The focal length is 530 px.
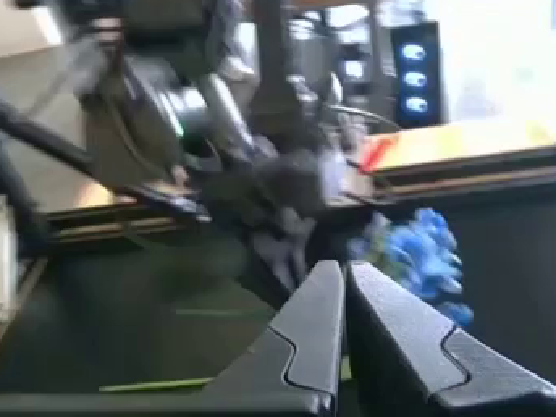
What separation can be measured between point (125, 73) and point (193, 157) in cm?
8.5

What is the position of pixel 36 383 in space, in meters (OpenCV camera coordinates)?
(-0.246, 0.179, 0.550)

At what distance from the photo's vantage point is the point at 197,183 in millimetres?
380

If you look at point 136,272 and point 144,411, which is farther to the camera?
point 136,272

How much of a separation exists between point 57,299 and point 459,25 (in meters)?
3.069

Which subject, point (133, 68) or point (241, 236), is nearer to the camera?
point (133, 68)

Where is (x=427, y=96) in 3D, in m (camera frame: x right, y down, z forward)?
(0.626, -0.470, 2.162)

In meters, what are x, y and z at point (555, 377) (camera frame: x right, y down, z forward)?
(0.230, 0.140, 0.426)

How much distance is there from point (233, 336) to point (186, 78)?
11.52 inches

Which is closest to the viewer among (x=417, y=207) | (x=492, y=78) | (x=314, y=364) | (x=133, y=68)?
(x=314, y=364)

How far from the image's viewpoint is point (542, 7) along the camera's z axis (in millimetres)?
3035

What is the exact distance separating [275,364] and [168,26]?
327mm

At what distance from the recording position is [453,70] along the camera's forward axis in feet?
8.779

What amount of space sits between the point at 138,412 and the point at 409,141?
0.740 meters

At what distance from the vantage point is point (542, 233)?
556 mm

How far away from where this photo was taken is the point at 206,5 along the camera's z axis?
346 millimetres

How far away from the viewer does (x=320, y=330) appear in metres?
0.074

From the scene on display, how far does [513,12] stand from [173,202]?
10.245 feet

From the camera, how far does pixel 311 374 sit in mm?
63

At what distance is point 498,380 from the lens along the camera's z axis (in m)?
0.060

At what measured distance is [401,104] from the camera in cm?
220.4

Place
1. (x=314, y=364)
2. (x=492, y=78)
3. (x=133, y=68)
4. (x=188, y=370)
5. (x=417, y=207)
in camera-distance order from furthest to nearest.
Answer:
(x=492, y=78), (x=417, y=207), (x=188, y=370), (x=133, y=68), (x=314, y=364)

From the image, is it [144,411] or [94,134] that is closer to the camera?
[144,411]
